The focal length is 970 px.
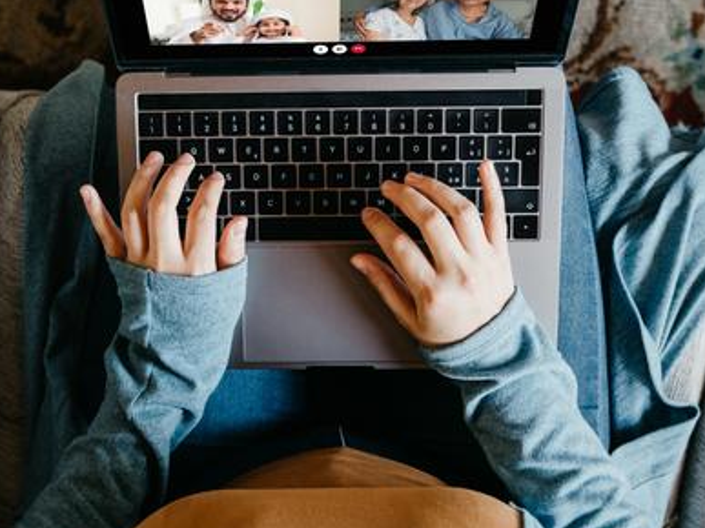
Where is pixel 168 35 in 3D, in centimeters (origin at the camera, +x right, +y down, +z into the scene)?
(-17, -21, 86)

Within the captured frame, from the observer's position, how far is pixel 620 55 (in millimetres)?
1236

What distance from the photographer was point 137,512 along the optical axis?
852mm

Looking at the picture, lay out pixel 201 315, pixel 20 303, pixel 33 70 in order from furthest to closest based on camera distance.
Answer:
pixel 33 70 > pixel 20 303 > pixel 201 315

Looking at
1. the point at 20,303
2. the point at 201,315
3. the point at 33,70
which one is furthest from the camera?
the point at 33,70

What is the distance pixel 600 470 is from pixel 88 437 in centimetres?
45

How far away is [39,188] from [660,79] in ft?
2.53

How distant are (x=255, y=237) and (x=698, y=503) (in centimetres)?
54

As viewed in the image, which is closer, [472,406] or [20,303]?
[472,406]

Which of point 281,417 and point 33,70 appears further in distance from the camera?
point 33,70

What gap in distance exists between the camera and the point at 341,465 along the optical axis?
832 millimetres

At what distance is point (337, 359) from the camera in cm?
91

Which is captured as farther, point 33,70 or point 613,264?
point 33,70

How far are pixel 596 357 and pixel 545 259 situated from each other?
0.40ft

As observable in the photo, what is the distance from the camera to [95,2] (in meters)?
1.23

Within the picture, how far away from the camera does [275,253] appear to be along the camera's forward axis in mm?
897

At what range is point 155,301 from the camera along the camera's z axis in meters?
0.83

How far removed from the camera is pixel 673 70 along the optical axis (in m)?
1.24

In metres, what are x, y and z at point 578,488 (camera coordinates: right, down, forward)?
(0.19, 0.19, 0.82)

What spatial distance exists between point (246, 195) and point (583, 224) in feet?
1.07

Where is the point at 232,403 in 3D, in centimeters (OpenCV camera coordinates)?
(-12, 14, 96)

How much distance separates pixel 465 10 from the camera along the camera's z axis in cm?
85
